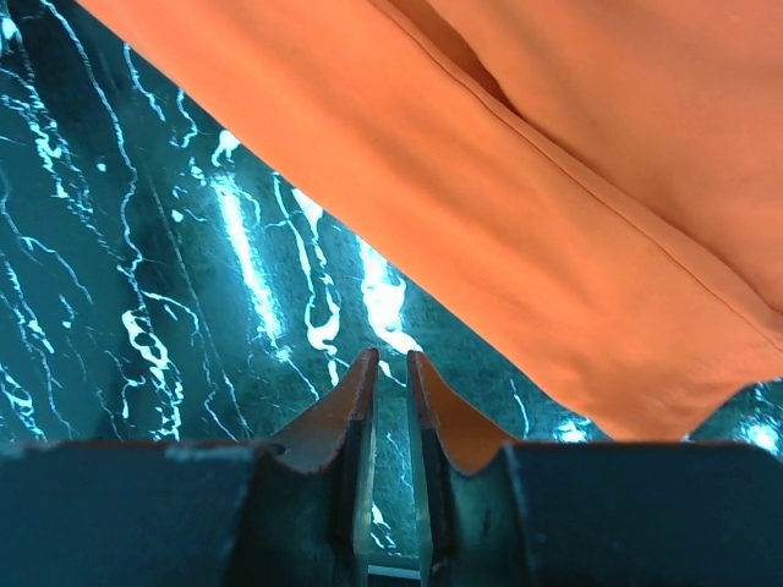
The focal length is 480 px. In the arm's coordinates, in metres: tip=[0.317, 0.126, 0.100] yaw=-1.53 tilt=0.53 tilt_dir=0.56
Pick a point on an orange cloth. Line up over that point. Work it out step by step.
Orange cloth: pixel (564, 164)
Where the gripper would land: (442, 269)
Error right in the picture ≈ 0.048 m
Error up in the picture ≈ 0.051 m
Picture right, in the arm's axes = (cos(yaw), sin(yaw)) = (cos(-1.53), sin(-1.53)) = (0.041, -0.999)
Picture up, in the arm's axes = (-sin(yaw), cos(yaw)) = (0.999, 0.041)
Move = error right * picture right + error up * picture up = 0.048 * (0.041, -0.999) + 0.051 * (0.999, 0.041) = (0.053, -0.046) m
Target = tip + move = (0.317, 0.126) + (0.053, -0.046) = (0.370, 0.080) m
Length of the move = sqrt(0.053^2 + (-0.046)^2) = 0.070 m
Lined up before the move (within 0.02 m)? 0.070 >= 0.02, so no
